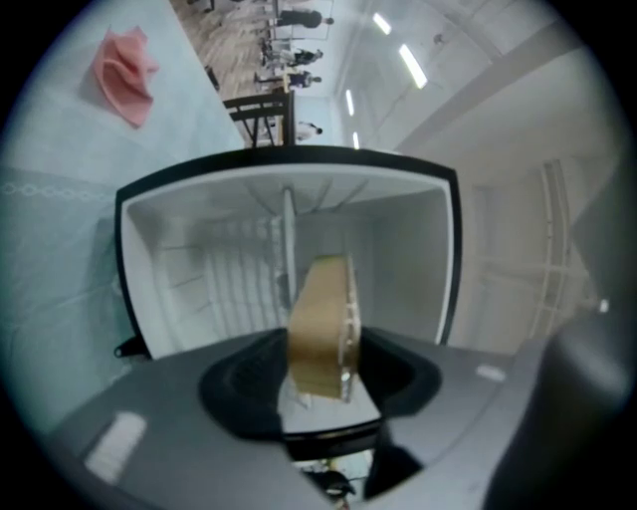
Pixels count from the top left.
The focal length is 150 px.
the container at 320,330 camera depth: 3 in
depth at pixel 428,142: 39 in
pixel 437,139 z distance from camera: 36 in
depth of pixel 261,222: 12 in
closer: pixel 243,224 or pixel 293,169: Pixel 293,169
